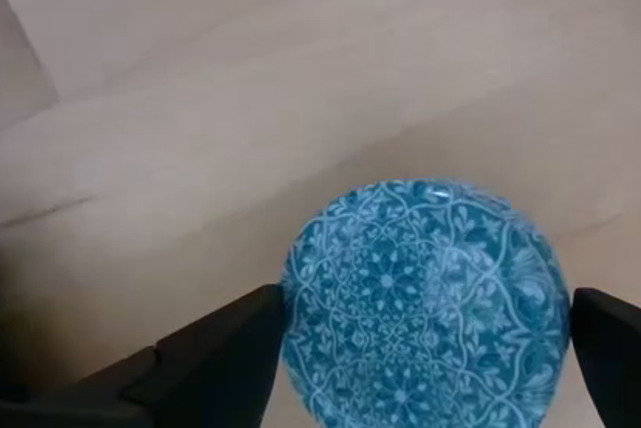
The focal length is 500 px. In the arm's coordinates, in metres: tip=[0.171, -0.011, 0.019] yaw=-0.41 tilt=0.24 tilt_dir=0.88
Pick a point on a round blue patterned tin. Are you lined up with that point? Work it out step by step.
Round blue patterned tin: pixel (425, 343)
Spot straight below the gripper: (425, 307)
Offset right in the picture ≈ -0.001 m
Offset up in the picture ≈ -0.006 m
Picture right, in the arm's axes = (cos(yaw), sin(yaw)) = (cos(-0.41), sin(-0.41)) = (0.917, -0.399)
Picture up, in the arm's axes = (-sin(yaw), cos(yaw)) = (0.399, 0.917)
Move = offset right × picture right + offset up × picture up = -0.001 × (0.917, -0.399) + (-0.006) × (0.399, 0.917) = (-0.003, -0.005) m
Target = tip + move = (0.171, -0.011) + (-0.003, -0.005) = (0.168, -0.016) m
Distance to move = √((-0.003)² + (-0.005)²) = 0.006 m
Lined up (within 0.02 m)? 0.006 < 0.02, so yes
